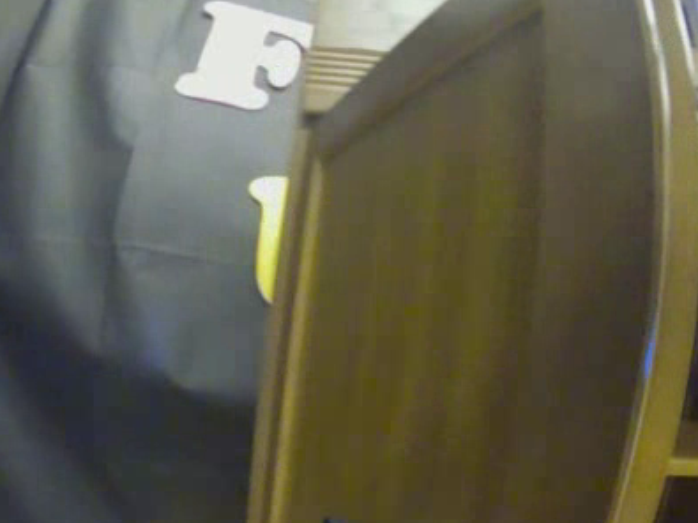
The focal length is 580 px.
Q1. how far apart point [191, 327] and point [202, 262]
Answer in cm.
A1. 12.1

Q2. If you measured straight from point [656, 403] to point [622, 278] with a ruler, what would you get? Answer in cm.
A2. 3.3

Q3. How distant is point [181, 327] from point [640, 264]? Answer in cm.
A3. 81.8

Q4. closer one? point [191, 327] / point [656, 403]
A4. point [656, 403]

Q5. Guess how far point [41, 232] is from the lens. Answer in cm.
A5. 82.9

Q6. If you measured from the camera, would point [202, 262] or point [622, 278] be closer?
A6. point [622, 278]

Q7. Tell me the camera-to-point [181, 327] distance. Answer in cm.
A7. 85.4

